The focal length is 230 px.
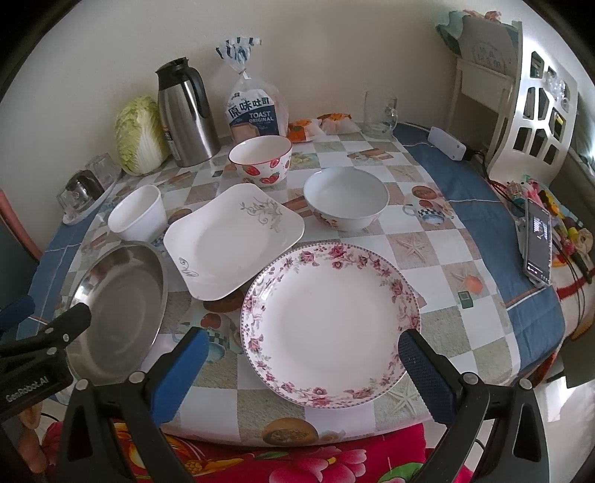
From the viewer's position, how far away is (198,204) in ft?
1.232

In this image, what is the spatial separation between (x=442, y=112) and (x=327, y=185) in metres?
0.597

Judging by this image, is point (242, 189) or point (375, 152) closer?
point (242, 189)

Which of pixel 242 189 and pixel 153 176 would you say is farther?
pixel 153 176

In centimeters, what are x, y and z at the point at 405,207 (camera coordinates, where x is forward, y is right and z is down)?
(33.8, 17.0, -8.9)

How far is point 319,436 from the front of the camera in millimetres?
169

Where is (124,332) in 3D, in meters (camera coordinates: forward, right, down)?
(0.235, -0.245, 0.098)

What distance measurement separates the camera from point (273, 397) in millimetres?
194

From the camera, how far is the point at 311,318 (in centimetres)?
23.8

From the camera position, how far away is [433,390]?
0.216 ft

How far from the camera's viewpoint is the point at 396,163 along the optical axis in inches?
16.47

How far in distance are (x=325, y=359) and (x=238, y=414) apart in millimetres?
105

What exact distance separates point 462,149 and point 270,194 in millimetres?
480

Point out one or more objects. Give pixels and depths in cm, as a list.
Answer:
- square plate [232, 237]: 31.3 cm
- floral plate [330, 323]: 23.4 cm

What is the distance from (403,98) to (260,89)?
42.8 centimetres

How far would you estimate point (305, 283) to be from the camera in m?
0.261

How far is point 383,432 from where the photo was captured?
0.166 m

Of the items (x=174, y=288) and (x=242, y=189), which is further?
(x=242, y=189)
